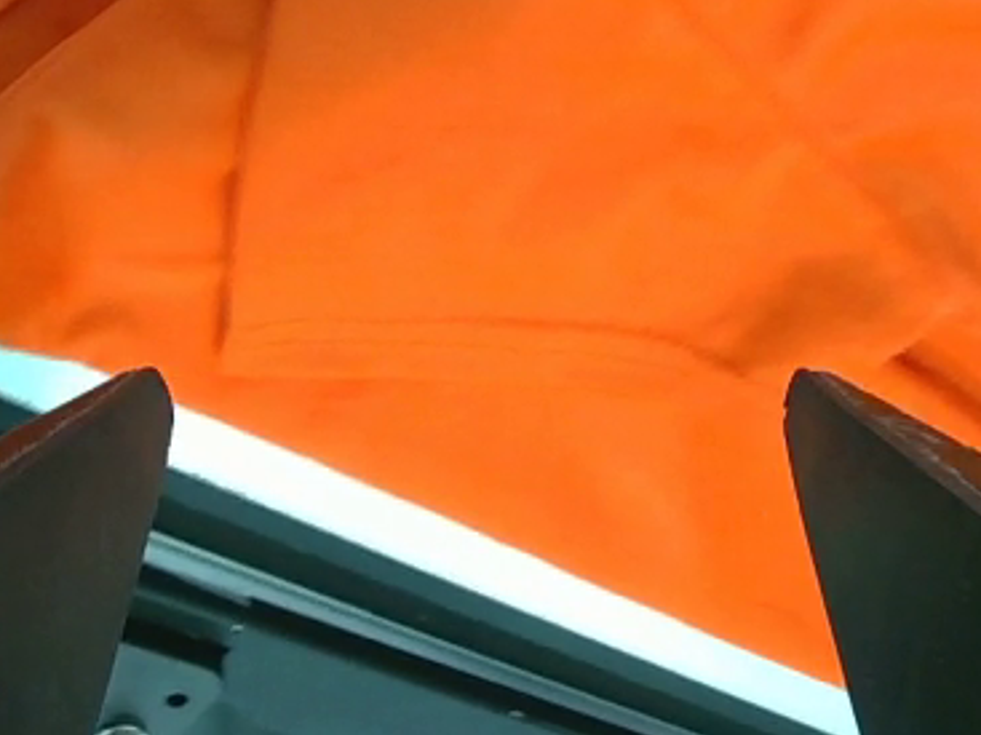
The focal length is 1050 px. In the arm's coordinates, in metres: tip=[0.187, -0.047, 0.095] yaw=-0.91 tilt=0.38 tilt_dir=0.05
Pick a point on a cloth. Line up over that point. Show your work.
Cloth: at (506, 38)
Going straight down, the gripper lands at: (371, 169)
Gap right in the image: about 0.027 m
Gap up in the image: about 0.025 m
Image right, in the arm's axes = (cos(yaw), sin(yaw)) = (cos(-0.91), sin(-0.91)) = (0.614, -0.790)
Image up, in the arm's axes = (-sin(yaw), cos(yaw)) = (0.790, 0.614)
Move = gap right * image right + gap up * image up = 0.027 * (0.614, -0.790) + 0.025 * (0.790, 0.614) = (0.036, -0.006) m
New position = tip + move = (0.187, -0.047) + (0.036, -0.006) = (0.223, -0.053) m
Length of the move = sqrt(0.036^2 + (-0.006)^2) = 0.036 m
Lined up before the move (within 0.02 m)? 0.036 >= 0.02, so no
